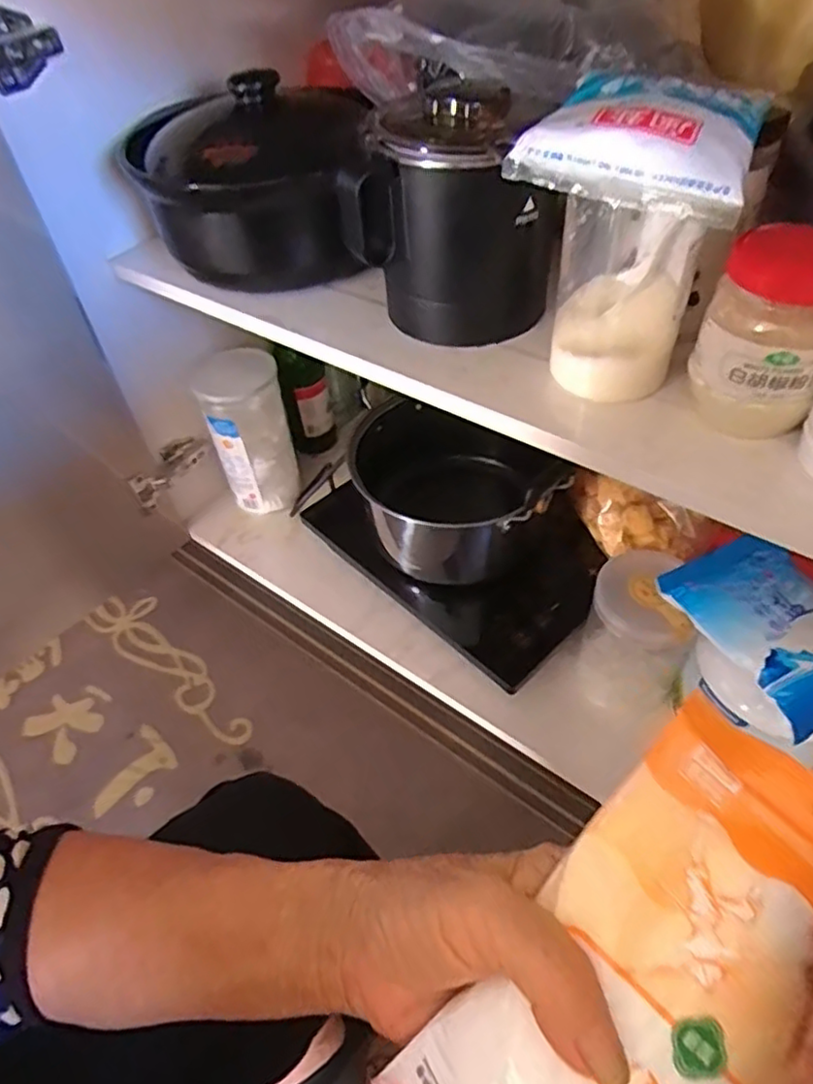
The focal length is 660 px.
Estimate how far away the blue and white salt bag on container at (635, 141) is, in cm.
35.0
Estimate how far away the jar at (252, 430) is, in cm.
86.2
